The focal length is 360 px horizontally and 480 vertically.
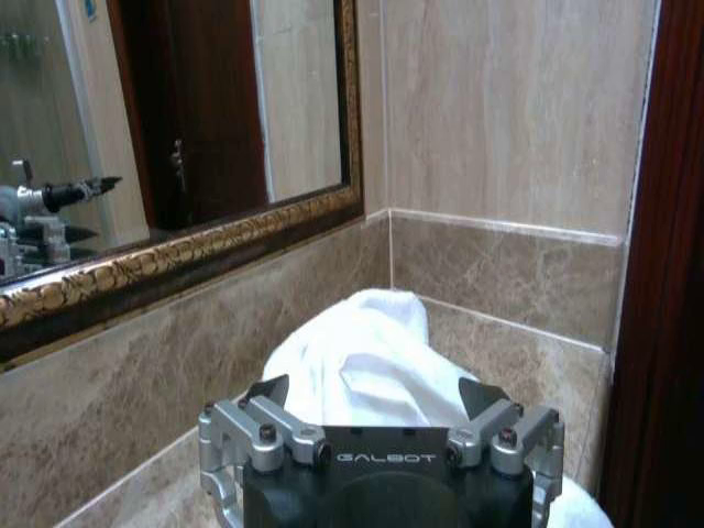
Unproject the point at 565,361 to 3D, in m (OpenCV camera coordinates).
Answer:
(0.288, 0.094, 0.478)

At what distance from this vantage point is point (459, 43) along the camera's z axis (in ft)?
1.79

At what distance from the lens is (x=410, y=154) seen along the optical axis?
2.064ft

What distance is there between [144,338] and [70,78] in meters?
1.63

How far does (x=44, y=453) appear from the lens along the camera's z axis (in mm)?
301

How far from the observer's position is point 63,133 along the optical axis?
5.225 ft

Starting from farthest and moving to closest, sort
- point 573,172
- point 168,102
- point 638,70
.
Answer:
1. point 168,102
2. point 573,172
3. point 638,70

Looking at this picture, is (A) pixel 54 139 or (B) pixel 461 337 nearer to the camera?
(B) pixel 461 337

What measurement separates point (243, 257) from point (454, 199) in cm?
35.0

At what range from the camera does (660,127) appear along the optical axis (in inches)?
15.83

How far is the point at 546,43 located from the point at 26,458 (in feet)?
2.15

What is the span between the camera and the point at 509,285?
0.55 m

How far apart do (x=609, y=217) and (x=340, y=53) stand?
0.41 m

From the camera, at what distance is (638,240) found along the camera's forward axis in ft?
1.43

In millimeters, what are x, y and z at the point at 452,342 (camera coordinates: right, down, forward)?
(149, 84, 537)

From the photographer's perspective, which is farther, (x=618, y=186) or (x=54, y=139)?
(x=54, y=139)

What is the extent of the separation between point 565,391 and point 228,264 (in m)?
0.42

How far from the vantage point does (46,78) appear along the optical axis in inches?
61.62

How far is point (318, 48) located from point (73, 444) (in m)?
0.63

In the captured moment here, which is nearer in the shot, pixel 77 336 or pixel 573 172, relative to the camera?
pixel 77 336

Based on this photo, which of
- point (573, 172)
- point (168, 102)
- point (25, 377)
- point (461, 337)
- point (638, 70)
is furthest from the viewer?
point (168, 102)

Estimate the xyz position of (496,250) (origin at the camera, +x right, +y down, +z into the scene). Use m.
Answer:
(0.223, -0.022, 0.553)

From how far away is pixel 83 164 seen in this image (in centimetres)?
159.4
